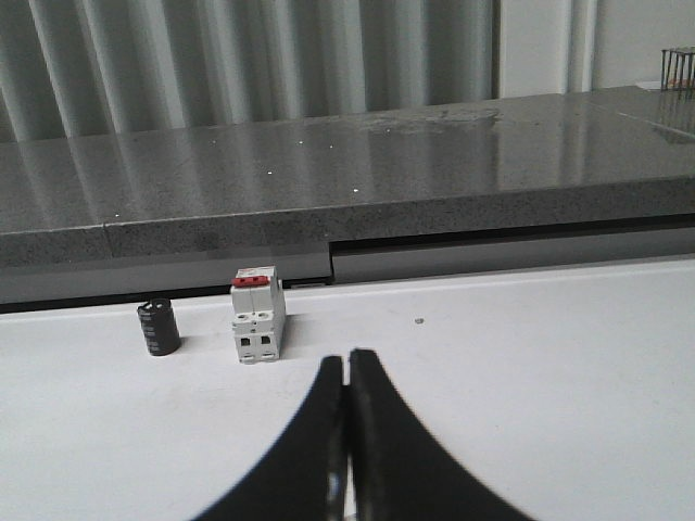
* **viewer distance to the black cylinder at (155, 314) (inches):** 19.1
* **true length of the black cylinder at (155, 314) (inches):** 2.1
